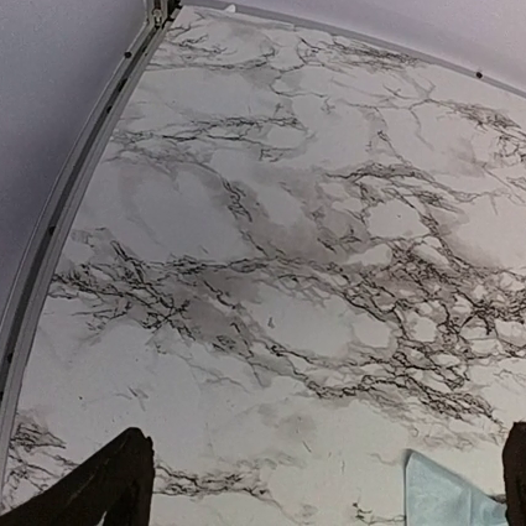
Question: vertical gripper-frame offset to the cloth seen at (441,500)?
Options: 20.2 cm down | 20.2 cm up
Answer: 20.2 cm down

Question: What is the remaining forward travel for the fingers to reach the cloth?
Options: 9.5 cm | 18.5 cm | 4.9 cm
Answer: 9.5 cm

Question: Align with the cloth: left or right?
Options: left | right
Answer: right

